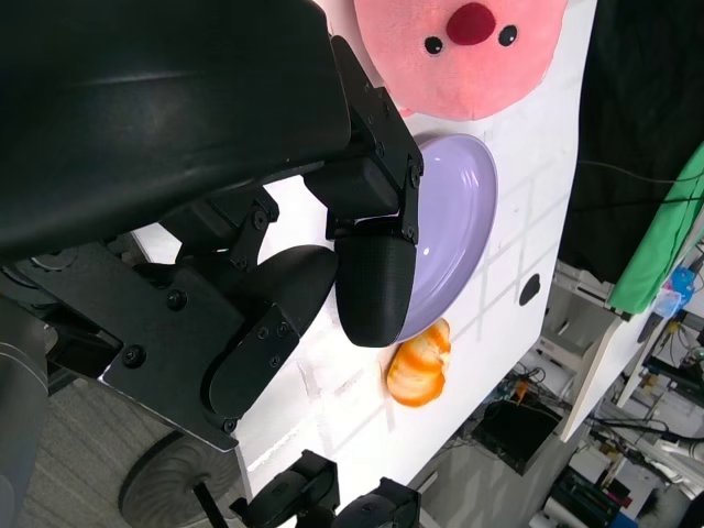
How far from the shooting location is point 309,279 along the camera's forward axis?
0.12 metres

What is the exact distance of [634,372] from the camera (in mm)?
2818

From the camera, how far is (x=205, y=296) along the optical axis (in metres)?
0.09

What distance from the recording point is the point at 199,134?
0.205 feet

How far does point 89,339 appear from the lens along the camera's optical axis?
7.4 cm

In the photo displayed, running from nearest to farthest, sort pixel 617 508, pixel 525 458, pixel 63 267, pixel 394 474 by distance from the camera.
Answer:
pixel 63 267
pixel 394 474
pixel 525 458
pixel 617 508

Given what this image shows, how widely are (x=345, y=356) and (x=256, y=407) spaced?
0.10 m

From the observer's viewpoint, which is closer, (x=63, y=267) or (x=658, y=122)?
(x=63, y=267)

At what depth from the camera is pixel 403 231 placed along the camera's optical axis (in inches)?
5.26

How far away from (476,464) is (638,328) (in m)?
2.43

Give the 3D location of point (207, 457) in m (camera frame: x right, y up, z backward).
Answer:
(-0.485, -0.621, -1.392)

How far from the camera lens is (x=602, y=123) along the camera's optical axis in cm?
82.4

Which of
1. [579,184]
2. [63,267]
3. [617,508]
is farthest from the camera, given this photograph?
[617,508]

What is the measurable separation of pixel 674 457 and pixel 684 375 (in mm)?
646

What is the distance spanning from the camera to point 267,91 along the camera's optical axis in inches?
2.85

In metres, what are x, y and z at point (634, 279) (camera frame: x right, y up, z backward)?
(0.608, -0.035, -0.953)

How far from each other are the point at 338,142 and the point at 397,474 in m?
0.67

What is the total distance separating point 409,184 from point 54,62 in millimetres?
99

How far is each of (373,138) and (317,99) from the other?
0.04 m

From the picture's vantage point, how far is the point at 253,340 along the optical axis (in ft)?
0.31

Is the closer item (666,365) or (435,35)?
(435,35)

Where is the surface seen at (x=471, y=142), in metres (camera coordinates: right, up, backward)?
(0.100, 0.107, -0.384)

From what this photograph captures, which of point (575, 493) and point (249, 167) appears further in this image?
point (575, 493)
